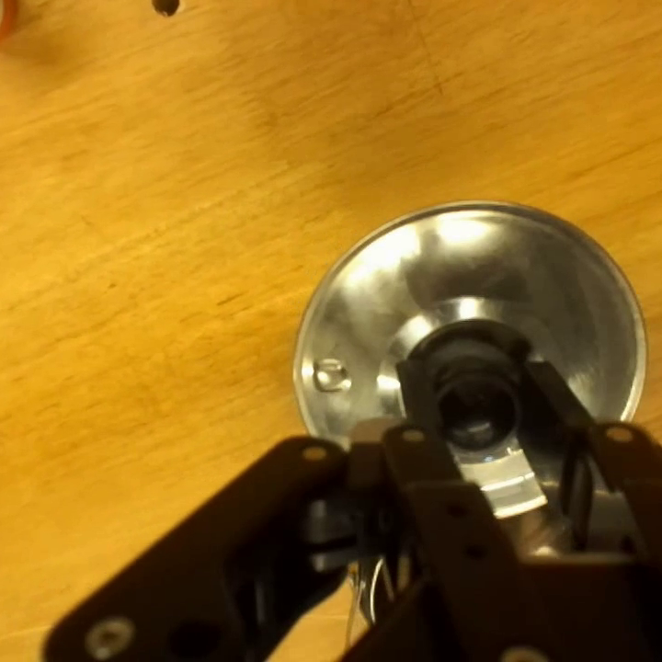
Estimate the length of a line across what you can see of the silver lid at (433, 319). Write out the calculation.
Physical size ≈ 8.9 cm
Edge pixels: (298, 331), (637, 302)
Size in pixels = √((637 - 298)² + (331 - 302)²) = 340 px
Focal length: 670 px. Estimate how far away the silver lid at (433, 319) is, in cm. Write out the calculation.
Distance = focal length × physical size / size in pixels = 670 × 8.9 / 340 = 17.5 cm
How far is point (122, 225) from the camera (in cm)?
26.7
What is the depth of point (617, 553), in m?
0.106
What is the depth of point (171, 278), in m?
0.274
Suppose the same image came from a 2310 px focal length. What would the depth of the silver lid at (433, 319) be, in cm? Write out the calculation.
Distance = focal length × physical size / size in pixels = 2310 × 8.9 / 340 = 60.5 cm
